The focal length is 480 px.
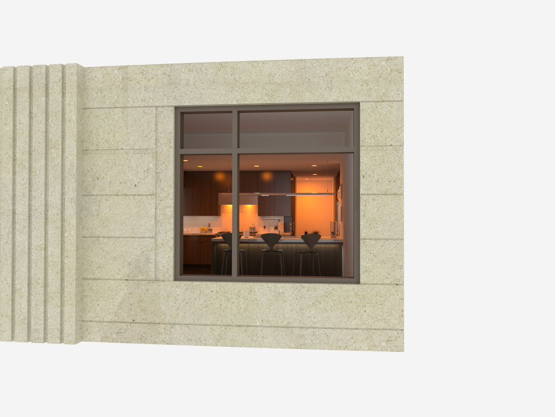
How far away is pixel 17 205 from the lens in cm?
614

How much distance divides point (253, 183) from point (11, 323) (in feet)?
25.0

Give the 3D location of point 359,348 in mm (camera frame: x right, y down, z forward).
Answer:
(976, 1677, 5752)

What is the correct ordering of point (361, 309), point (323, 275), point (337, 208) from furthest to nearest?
point (337, 208) → point (323, 275) → point (361, 309)

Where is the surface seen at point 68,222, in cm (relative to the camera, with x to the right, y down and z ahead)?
(-262, 17, 603)

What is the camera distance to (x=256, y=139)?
30.7ft

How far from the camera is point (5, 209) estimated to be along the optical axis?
6.16 meters

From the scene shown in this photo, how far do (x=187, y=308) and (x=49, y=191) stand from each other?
229 centimetres

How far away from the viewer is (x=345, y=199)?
8.91 meters

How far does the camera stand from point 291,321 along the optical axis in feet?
19.1

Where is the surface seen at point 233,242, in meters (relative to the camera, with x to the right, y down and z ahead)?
(-0.55, 0.43, 6.01)

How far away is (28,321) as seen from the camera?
6.13 meters

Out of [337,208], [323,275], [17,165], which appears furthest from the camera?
[337,208]

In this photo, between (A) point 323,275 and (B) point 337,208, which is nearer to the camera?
(A) point 323,275

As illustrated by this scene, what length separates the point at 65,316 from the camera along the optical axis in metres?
6.02

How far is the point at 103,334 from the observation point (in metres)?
6.12

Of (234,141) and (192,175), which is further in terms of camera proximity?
(192,175)

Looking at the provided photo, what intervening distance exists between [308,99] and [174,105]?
1675 millimetres

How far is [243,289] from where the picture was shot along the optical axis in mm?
5902

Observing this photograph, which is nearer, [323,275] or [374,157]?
[374,157]

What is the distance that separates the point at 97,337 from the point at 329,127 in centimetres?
521

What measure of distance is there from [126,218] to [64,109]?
158 cm

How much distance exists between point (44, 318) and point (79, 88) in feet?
9.67
